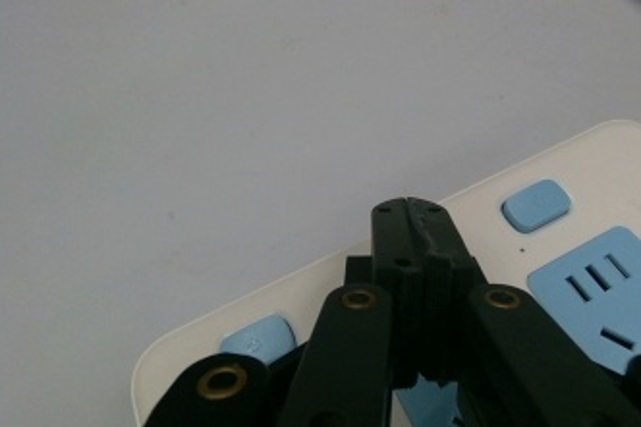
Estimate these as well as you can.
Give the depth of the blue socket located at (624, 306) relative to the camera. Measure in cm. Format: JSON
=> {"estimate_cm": 10.3}
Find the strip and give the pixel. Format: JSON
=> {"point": [585, 174]}
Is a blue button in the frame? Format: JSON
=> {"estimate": true}
